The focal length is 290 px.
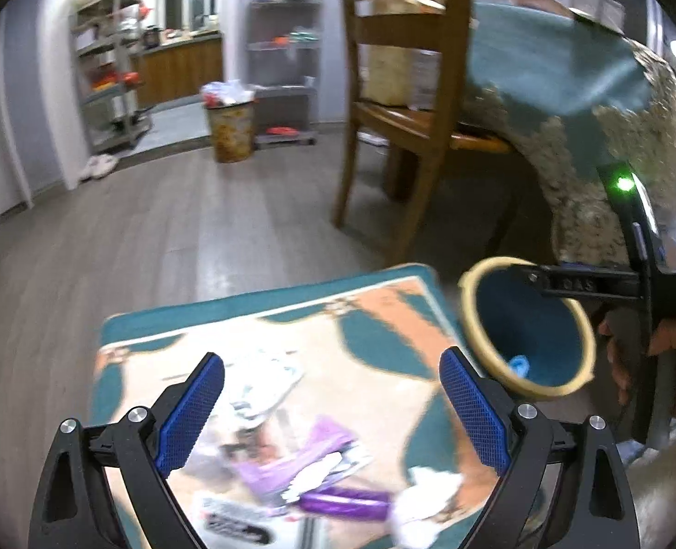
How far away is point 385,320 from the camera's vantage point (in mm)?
373

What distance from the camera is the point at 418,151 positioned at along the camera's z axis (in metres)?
0.478

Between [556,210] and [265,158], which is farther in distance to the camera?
[265,158]

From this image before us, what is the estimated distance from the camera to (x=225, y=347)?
1.070 ft

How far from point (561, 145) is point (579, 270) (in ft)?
1.264

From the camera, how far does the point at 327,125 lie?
61.31 inches

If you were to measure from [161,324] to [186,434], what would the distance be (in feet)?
1.056

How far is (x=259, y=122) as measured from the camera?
4.288 ft

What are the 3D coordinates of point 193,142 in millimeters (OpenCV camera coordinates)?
(-899, -827, 1469)

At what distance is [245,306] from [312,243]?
49.1 centimetres

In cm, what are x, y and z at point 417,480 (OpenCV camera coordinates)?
(8.2, 20.9, 22.4)

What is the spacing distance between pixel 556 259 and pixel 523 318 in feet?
0.455

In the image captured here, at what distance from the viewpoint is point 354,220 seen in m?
0.933

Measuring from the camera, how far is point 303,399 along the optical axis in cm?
29.3

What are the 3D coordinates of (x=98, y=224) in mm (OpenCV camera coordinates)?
(-993, -209, 859)

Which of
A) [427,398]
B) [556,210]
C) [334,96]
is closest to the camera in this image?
[427,398]

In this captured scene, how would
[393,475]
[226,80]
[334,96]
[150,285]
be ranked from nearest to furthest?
1. [393,475]
2. [150,285]
3. [226,80]
4. [334,96]

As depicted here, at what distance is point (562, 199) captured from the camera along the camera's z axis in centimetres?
39.4

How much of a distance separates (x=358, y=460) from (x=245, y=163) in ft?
4.210

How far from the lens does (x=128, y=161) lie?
1299 millimetres

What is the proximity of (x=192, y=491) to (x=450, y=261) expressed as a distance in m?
0.839

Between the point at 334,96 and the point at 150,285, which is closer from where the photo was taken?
the point at 150,285

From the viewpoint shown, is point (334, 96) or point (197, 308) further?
point (334, 96)
